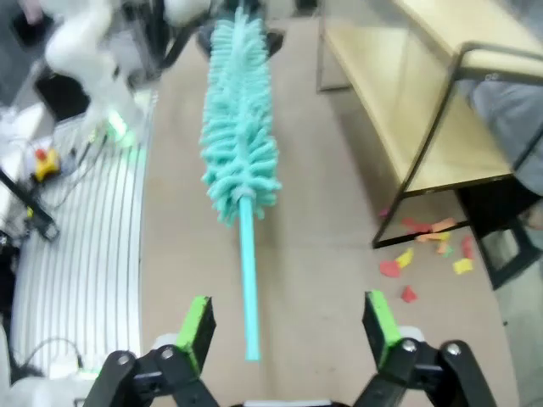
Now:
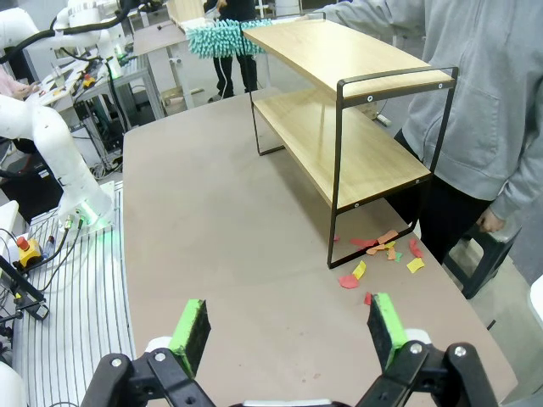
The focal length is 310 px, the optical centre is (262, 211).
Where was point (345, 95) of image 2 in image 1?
[465, 63]
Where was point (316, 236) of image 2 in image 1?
[366, 206]
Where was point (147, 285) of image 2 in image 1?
[165, 224]
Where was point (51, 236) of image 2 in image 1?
[73, 150]
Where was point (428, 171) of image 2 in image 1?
[509, 171]
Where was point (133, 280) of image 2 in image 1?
[151, 215]
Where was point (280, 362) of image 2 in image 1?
[296, 345]
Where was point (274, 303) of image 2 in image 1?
[303, 274]
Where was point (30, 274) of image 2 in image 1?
[46, 188]
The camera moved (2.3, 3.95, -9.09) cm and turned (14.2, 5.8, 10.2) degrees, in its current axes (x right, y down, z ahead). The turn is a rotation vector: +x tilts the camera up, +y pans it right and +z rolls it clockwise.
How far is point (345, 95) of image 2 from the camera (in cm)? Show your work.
In image 1: (465, 63)
Lens distortion: too large to triangulate
Depth by eye ≈ 30.5 cm
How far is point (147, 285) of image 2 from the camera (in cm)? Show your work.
In image 1: (165, 224)
Lens distortion: too large to triangulate
Depth by eye ≈ 60.0 cm
